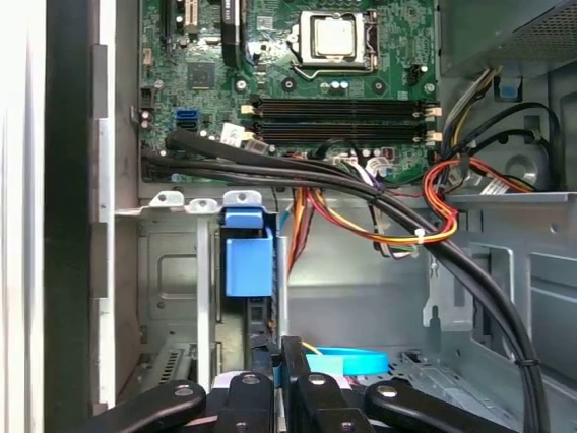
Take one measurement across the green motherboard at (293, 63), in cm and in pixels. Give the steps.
Physical size ≈ 24.2 cm
Edge pixels: (141, 63), (434, 63)
Apparent size = 434 − 141 = 293 px
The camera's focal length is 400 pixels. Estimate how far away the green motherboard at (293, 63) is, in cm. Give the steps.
Depth = focal length × physical size ÷ apparent size = 400 × 24.2 ÷ 293 = 33.0 cm
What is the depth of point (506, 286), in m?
0.25
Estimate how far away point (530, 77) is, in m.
0.35
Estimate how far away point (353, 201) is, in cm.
34.6
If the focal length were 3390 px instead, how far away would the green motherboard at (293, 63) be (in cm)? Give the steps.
Depth = focal length × physical size ÷ apparent size = 3390 × 24.2 ÷ 293 = 280.0 cm
